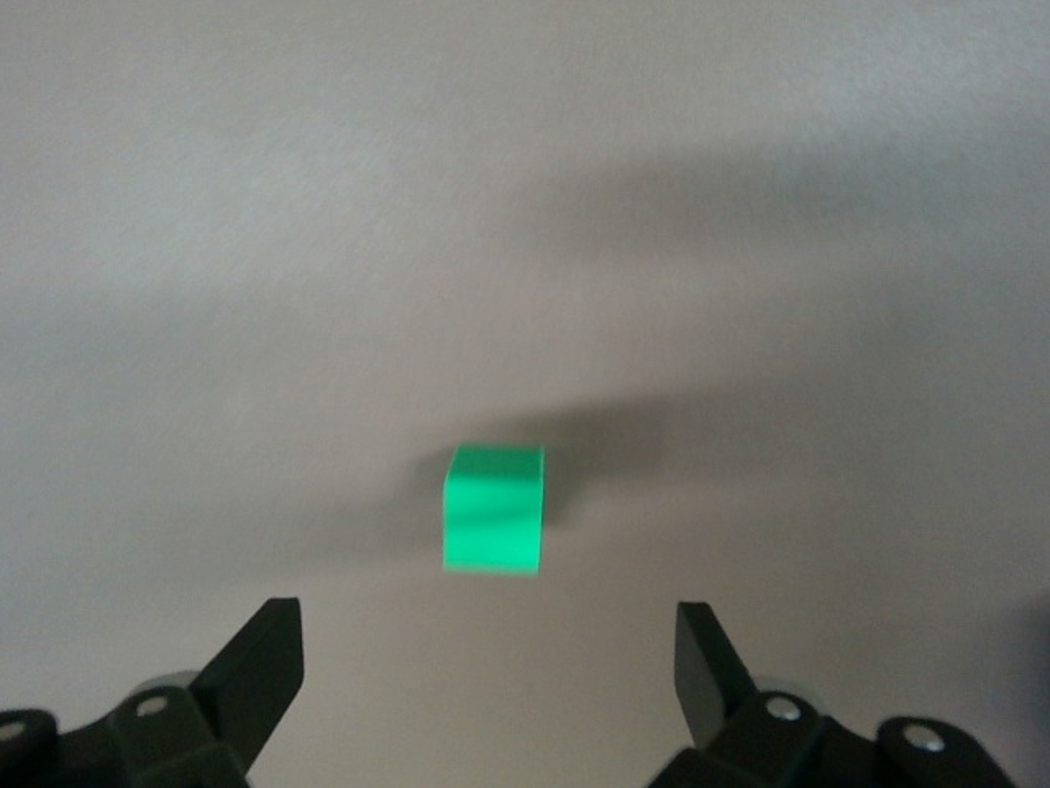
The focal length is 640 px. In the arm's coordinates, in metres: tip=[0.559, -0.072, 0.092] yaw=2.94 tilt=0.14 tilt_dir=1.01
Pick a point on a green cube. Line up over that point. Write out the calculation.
Green cube: pixel (494, 509)
Where the gripper would land: (507, 550)
Gap right in the image ≈ -0.004 m
Gap up in the image ≈ 0.014 m
Image right, in the arm's axes = (cos(yaw), sin(yaw)) = (cos(2.94), sin(2.94)) = (-0.980, 0.200)
Image up, in the arm's axes = (-sin(yaw), cos(yaw)) = (-0.200, -0.980)
Move = gap right · image right + gap up · image up = -0.004 · (-0.980, 0.200) + 0.014 · (-0.200, -0.980) = (0.001, -0.015) m
New position = tip + move = (0.559, -0.072) + (0.001, -0.015) = (0.560, -0.087) m
Distance to move = √(0.001² + (-0.015)²) = 0.015 m
Lined up to begin with (within 0.02 m)? 0.015 < 0.02, so yes
